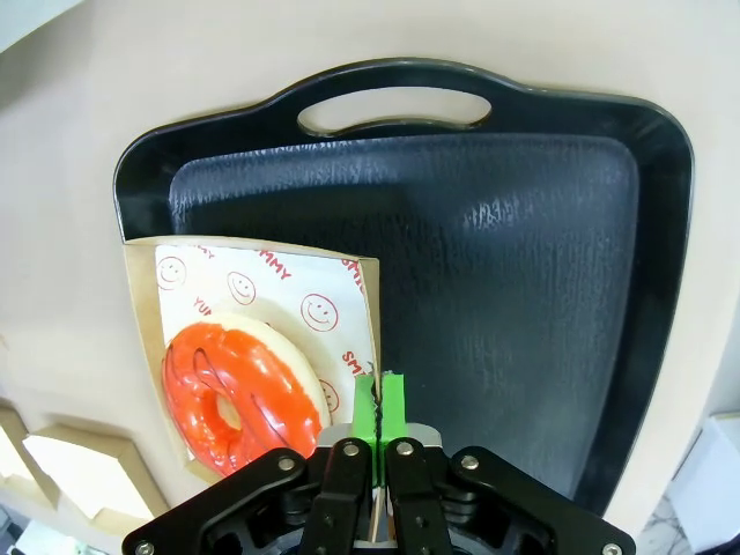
Which has the lower depth value, the red donut at (237,387) or the black tray at (509,256)?
the red donut
Point (296,170) closer than point (681,382)?
yes
please estimate depth for point (675,393)
In centimetres, please. Round it.
23cm
what is distance of point (374,60) to the camera
In centimetres, please. Round it.
14cm
Which is closest to the camera between point (613,389) and point (620,22)?
point (620,22)
Report the depth value at point (79,483). In centimetres, please. Round it.
31cm
Compute the norm of the vector from the black tray at (509,256) to the red donut at (237,387). In centimetres, please. Round it.
14cm
